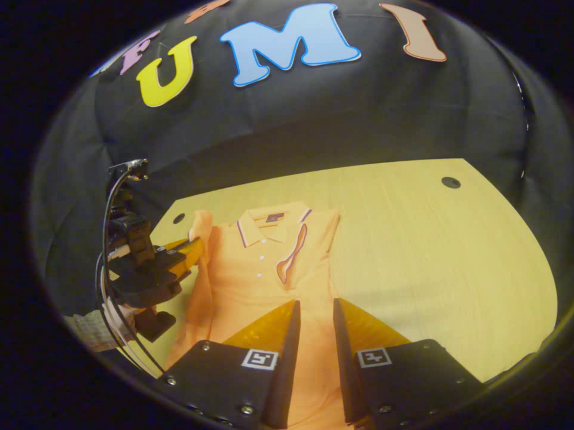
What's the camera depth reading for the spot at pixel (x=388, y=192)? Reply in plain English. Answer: It's 40.1 cm away.
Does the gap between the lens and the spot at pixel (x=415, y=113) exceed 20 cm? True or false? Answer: True
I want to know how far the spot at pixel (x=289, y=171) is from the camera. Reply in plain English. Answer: Approximately 60.3 cm.
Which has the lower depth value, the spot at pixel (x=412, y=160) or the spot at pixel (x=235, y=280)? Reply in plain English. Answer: Looks like the spot at pixel (x=235, y=280).
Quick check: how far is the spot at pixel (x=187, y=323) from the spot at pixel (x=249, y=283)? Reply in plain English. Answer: They're about 15.8 cm apart.
